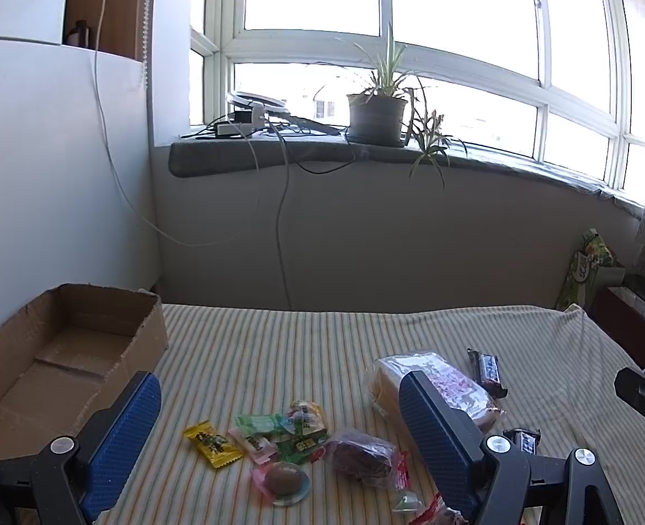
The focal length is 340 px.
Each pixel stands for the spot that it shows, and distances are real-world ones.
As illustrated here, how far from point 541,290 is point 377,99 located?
0.72 metres

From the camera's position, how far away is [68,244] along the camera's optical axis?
0.39m

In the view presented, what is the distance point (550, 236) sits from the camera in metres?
0.81

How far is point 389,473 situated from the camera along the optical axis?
201mm

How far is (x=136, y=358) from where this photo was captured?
261mm

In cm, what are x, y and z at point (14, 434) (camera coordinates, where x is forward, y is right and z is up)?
(17.9, -27.3, -15.3)

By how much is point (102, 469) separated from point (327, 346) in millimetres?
326

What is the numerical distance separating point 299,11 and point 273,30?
0.15 metres

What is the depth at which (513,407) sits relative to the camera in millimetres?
289

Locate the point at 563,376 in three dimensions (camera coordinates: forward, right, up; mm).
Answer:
(327, 305, -133)

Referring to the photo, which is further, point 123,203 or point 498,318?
point 123,203

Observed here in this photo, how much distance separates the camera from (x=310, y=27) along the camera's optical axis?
1.20m

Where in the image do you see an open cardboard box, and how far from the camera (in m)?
(66, 374), 0.267 m

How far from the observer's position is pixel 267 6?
1141mm

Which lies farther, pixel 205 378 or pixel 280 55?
pixel 280 55

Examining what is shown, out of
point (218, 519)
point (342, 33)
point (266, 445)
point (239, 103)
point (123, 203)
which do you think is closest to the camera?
point (218, 519)

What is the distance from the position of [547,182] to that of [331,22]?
42.16 inches

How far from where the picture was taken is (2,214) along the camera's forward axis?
0.24 m
